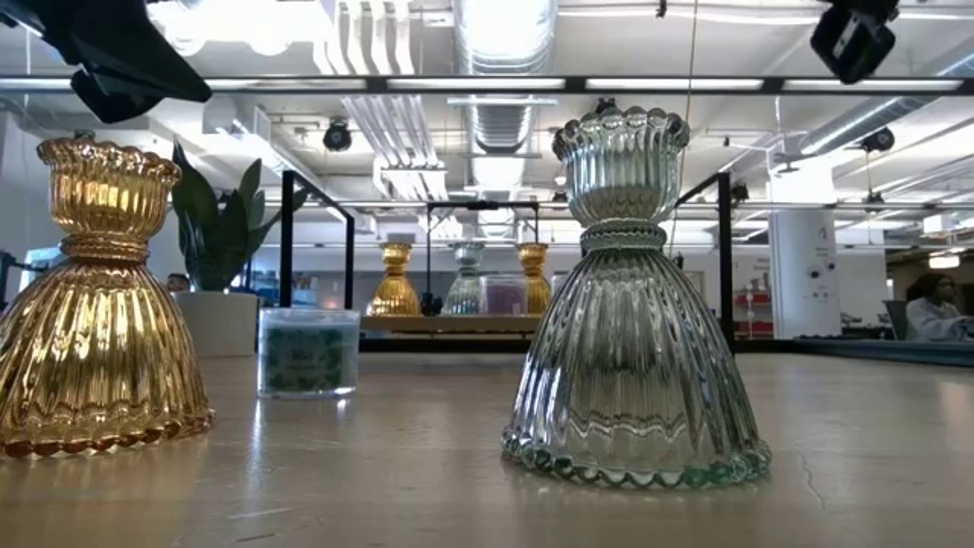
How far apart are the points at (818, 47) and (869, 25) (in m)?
0.07
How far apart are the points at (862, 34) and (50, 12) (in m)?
0.60
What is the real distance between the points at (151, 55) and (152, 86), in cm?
2.3
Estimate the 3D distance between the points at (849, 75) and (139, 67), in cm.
55.0
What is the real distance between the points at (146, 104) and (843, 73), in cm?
60.3
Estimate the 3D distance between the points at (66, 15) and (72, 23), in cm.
2.9
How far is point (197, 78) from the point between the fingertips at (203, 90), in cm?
0.9
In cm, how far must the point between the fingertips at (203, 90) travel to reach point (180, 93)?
1.6
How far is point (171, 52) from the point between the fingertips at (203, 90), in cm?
3.0
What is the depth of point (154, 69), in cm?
34.8
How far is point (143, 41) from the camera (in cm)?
34.9
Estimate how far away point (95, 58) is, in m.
0.36
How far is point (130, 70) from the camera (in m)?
0.36
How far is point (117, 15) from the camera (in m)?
0.34
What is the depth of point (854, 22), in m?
0.40
